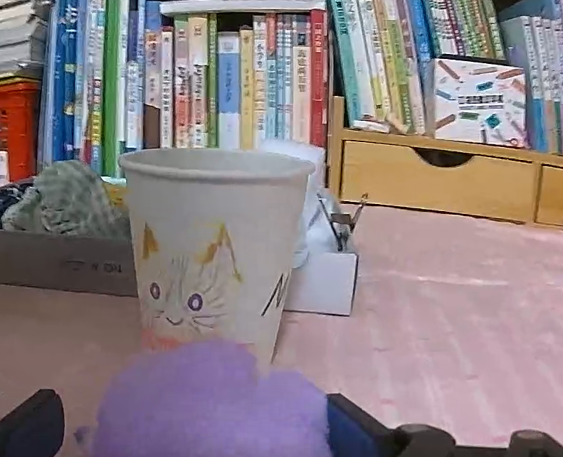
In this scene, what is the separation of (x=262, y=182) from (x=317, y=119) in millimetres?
439

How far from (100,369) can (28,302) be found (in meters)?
0.088

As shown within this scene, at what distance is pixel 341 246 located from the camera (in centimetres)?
34.9

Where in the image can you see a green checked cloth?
(67, 207)

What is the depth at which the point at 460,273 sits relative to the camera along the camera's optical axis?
0.372m

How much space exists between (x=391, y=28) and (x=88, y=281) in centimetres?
50.6

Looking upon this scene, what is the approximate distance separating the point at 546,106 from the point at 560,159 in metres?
0.065

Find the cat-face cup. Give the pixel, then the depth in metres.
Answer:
[211,253], 0.179 metres

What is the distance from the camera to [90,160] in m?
0.624

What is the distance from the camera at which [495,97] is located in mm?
573

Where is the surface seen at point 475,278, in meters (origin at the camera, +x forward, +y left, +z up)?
(0.365, -0.141, -0.033)

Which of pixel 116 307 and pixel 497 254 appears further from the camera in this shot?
pixel 497 254

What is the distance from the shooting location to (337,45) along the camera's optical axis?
61.1 centimetres

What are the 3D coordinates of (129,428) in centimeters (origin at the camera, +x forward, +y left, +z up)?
(11.4, 3.5, -4.7)

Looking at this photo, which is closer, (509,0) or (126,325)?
(126,325)

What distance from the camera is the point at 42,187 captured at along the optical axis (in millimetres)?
322

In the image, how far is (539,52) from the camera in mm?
562

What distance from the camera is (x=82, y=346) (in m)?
0.222

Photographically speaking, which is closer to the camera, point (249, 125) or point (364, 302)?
point (364, 302)
